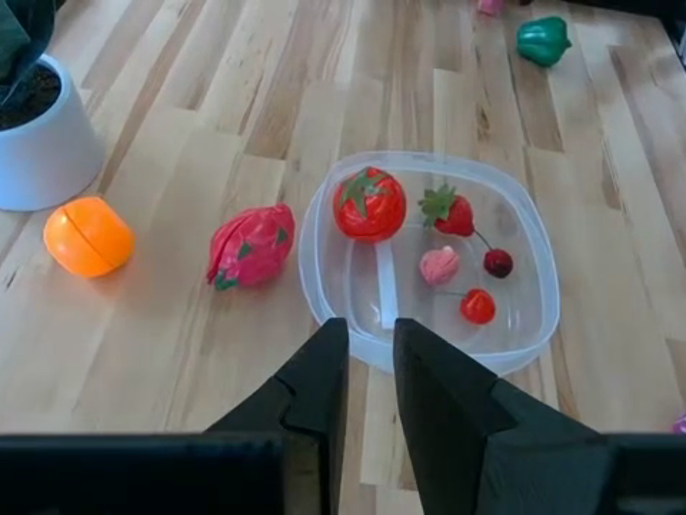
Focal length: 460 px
If a person looks straight into the lens, is the tupperware on their left side relative to the magenta fruit at 250,245?
Yes.
Which of the tupperware or the magenta fruit at 250,245 would come nearer the other if slid rightward in the camera's view?
The magenta fruit.
